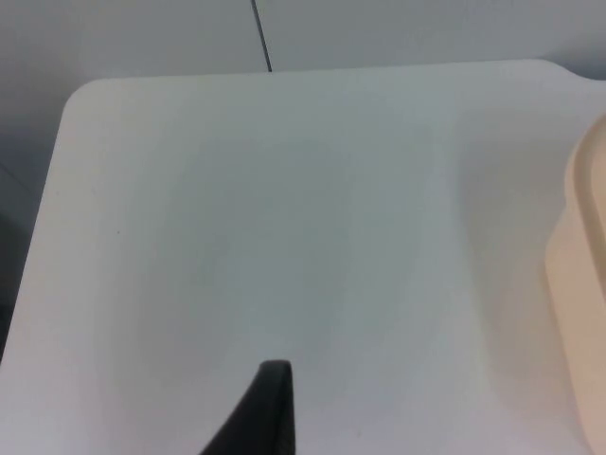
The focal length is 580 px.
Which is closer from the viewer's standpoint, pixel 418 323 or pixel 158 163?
pixel 418 323

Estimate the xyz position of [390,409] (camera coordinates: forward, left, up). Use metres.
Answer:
(0.436, -0.063, -0.128)

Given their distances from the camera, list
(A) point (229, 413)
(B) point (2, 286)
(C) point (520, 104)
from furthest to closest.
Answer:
(B) point (2, 286) > (C) point (520, 104) > (A) point (229, 413)

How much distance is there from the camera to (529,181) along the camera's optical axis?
50.6 cm

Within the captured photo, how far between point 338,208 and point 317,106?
4.52 inches

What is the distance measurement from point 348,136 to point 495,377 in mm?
250

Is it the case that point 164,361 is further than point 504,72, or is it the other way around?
point 504,72

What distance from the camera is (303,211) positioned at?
0.52 meters

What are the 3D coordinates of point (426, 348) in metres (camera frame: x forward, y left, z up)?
(0.453, -0.093, -0.086)

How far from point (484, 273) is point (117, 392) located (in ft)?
1.01

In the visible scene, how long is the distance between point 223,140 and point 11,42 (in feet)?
0.73

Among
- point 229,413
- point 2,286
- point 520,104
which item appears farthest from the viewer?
point 2,286

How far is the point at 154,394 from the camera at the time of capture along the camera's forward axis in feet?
1.51

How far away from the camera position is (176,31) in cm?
54.3

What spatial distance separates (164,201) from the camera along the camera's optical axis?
537 millimetres

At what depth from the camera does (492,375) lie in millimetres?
439

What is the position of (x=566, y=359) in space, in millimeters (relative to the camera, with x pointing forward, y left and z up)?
(438, -194, -91)

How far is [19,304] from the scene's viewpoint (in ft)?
1.66

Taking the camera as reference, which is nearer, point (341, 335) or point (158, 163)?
point (341, 335)

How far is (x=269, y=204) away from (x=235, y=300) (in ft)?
0.31

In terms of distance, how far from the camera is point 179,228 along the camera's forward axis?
1.715 feet

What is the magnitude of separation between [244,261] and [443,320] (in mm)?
173

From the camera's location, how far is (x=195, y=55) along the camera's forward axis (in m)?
0.57
